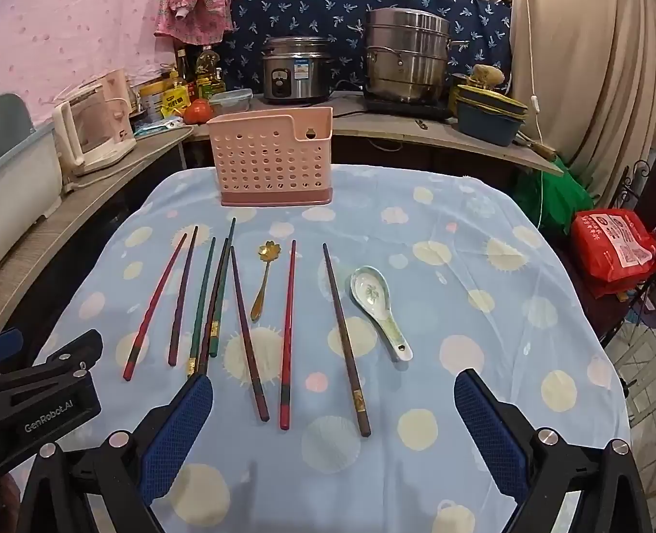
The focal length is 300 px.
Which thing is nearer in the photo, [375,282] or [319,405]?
[319,405]

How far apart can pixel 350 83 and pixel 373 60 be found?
0.42m

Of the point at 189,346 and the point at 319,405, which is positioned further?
the point at 189,346

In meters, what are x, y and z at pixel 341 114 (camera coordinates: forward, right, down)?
(0.808, 0.039, -0.454)

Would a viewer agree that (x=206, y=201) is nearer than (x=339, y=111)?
Yes

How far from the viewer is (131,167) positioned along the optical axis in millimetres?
515

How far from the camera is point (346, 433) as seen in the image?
206mm

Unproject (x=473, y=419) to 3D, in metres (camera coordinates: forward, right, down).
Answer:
(0.086, 0.051, 0.052)

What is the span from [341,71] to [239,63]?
46.7 cm

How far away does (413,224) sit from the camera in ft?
1.36

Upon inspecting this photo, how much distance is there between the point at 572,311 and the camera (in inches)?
10.56

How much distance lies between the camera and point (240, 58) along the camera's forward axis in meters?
1.08

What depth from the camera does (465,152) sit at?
783 millimetres

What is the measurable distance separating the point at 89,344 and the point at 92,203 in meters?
0.43

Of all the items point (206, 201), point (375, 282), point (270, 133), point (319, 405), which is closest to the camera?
point (319, 405)

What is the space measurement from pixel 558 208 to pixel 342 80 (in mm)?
998

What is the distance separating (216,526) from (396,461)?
146 mm

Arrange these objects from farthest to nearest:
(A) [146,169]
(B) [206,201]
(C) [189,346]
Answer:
(A) [146,169]
(B) [206,201]
(C) [189,346]

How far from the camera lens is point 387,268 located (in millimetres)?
347

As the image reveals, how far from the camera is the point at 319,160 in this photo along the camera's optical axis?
1.393ft

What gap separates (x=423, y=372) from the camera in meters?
0.24

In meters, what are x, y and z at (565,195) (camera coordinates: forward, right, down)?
(0.758, 0.797, -0.263)

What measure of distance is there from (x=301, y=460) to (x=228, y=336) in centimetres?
14.1
